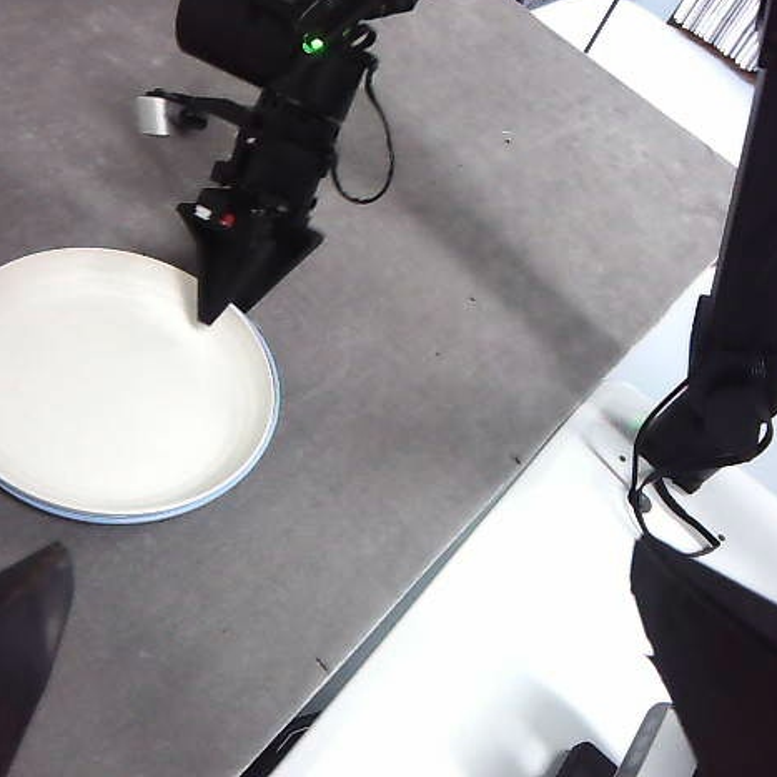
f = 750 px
how far in front of the tool tip is the stacked plates at 108,383, along the approach 36.0 centimeters
Guess how far the thin blue crescent at 245,471 is from the lens. 47.7 centimeters
Which way should I jog the tool to line it up with the thin blue crescent at 245,471, left or right? left
Is the stacked plates at 108,383 on the left or right of the gripper as seen in the photo? left
